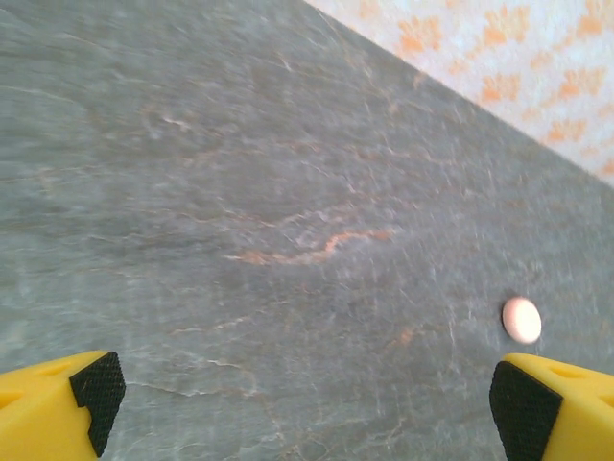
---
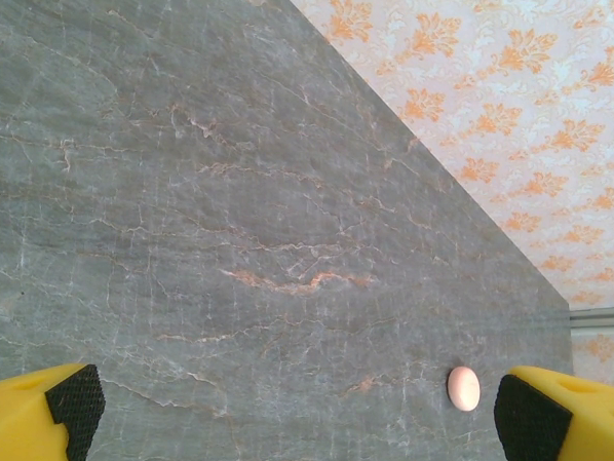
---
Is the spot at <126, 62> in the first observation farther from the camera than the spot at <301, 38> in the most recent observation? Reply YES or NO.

NO

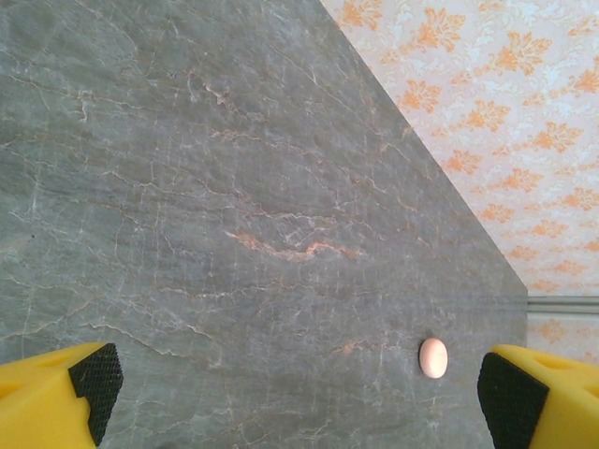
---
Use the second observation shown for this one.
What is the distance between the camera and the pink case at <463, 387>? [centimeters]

47.1

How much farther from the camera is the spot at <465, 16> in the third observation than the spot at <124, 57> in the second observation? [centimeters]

10.5

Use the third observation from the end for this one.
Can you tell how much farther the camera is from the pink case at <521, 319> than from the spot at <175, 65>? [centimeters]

8.8

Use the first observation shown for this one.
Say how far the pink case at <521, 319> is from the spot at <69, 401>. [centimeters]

45.0

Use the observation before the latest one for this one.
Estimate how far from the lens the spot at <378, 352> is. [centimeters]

41.2

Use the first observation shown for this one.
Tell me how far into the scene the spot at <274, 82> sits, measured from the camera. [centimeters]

37.2

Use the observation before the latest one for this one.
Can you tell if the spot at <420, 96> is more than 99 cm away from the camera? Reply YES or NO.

NO

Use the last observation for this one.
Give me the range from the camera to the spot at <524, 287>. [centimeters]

81.7

